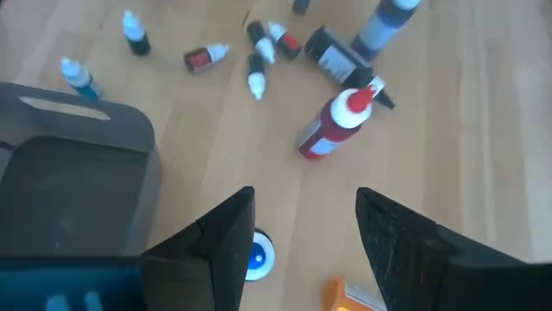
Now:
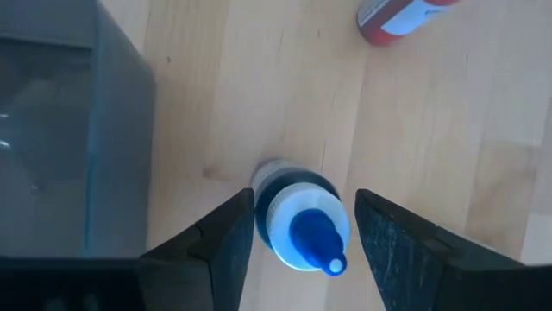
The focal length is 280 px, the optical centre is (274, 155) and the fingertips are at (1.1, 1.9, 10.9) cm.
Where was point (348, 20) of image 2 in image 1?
[290, 144]
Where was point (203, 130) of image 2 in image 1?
[191, 207]
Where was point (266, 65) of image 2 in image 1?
[237, 167]
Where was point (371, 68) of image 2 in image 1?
[306, 173]
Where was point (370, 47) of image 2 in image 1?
[305, 160]
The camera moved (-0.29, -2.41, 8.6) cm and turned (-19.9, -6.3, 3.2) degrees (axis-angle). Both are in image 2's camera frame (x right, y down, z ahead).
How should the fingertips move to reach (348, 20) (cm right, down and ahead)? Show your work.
In image 1: (290, 144)
Lens distortion: small
Without the rotation = (290, 144) rotated by (19.9, 6.3, -3.2) degrees = (320, 38)
Parallax in x = 320 − 348 = -28 px
Pixels from centre = 320 − 274 = 46 px
Depth = (focal length × move right − pixels from centre × move ahead) / parallax = (280 × (-0.29) − 46 × 8.6) / (-28) = (-81.2 − 395.6) / (-28) = -476.8 / (-28) = 17.0 cm
Right of the camera = (x − centre x) × depth / focal length = (348 − 274) × 17.0 / 280 = 4.5 cm
Down from the camera = (y − centre y) × depth / focal length = (20 − 155) × 17.0 / 280 = -8.2 cm
From the fingertips = (right, down, depth) − fingertips = (4.5, -8.2, 17.0) − (1.1, 1.9, 10.9) = (3.4, -10.1, 6.1) cm
Would closing now pinch that exact spot? no
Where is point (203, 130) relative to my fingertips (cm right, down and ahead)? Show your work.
In image 1: (191, 207)
Lens distortion: small
Without the rotation = (191, 207) rotated by (19.9, 6.3, -3.2) degrees = (224, 112)
Parallax in x = 224 − 203 = 21 px
Pixels from centre = 224 − 274 = -50 px
Depth = (focal length × move right − pixels from centre × move ahead) / parallax = (280 × (-0.29) − (-50) × 8.6) / 21 = (-81.2 − (-430)) / 21 = 348.8 / 21 = 16.6 cm
Right of the camera = (x − centre x) × depth / focal length = (203 − 274) × 16.6 / 280 = -4.2 cm
Down from the camera = (y − centre y) × depth / focal length = (130 − 155) × 16.6 / 280 = -1.5 cm
From the fingertips = (right, down, depth) − fingertips = (-4.2, -1.5, 16.6) − (1.1, 1.9, 10.9) = (-5.3, -3.4, 5.7) cm
Would closing now pinch that exact spot? no
